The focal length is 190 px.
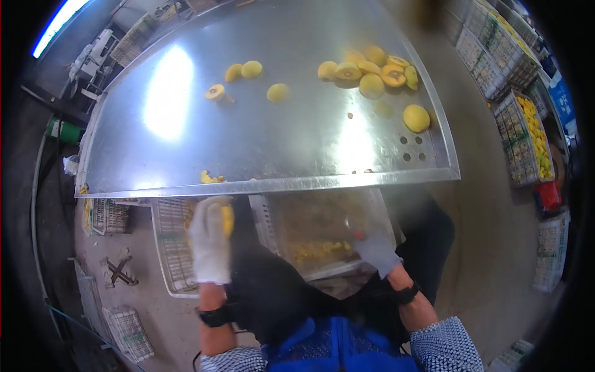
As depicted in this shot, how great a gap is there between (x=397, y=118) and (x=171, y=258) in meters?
0.954

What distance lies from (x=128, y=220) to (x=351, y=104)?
166.0 cm

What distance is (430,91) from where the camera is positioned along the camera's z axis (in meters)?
0.319

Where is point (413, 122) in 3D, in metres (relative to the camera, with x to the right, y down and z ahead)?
(0.265, -0.137, 0.340)

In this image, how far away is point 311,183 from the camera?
1.112 ft

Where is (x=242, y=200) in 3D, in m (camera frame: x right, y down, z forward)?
(-0.148, 0.047, 0.542)

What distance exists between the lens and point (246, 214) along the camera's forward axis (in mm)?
524

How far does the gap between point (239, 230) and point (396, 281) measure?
1.328ft

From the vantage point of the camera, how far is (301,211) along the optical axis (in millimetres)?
719

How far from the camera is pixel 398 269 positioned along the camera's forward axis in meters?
0.301

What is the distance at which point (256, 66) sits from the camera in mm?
481

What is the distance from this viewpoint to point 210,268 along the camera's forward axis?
0.868ft

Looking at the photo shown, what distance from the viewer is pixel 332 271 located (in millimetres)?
460

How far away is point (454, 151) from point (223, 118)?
580 millimetres

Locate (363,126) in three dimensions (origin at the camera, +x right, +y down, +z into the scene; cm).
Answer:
(15.8, -13.1, 39.3)

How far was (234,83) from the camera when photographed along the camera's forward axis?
51.4 cm
